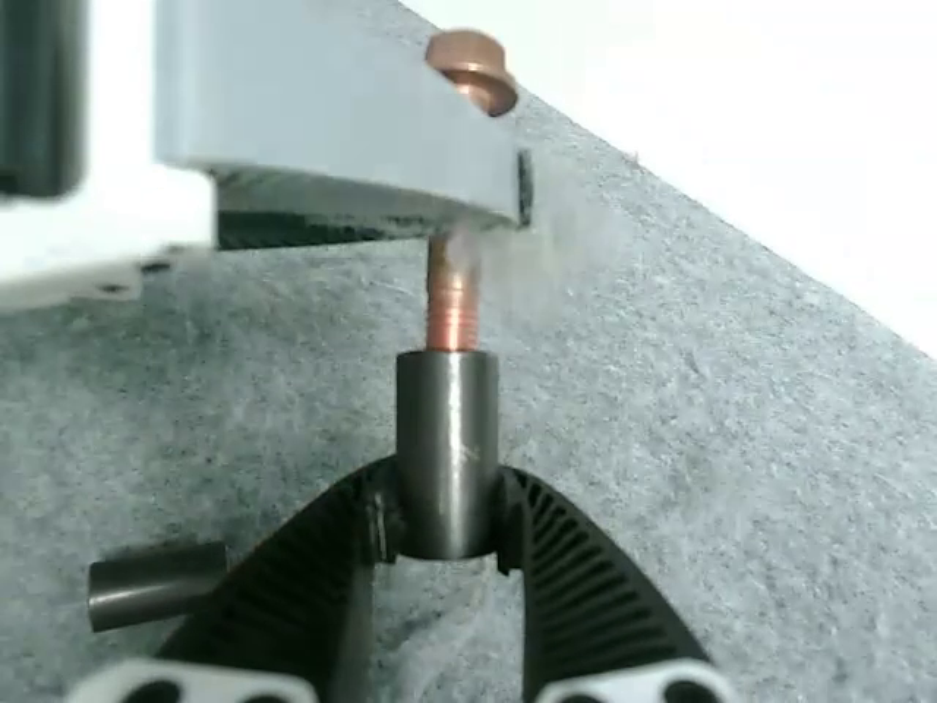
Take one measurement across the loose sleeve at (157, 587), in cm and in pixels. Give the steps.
Real size: about 1.9 cm
Edges: (150, 548), (164, 618)
Size in the image = sqrt((164 - 150)^2 + (618 - 548)^2) = 71 px
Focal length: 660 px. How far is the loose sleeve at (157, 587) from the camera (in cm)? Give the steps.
Depth = focal length * real size / size in the image = 660 * 1.9 / 71 = 17.7 cm
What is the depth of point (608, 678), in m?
0.075
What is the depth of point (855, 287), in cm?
41.7
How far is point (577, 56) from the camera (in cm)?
47.9
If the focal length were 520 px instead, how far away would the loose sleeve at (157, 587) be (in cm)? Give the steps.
Depth = focal length * real size / size in the image = 520 * 1.9 / 71 = 13.9 cm
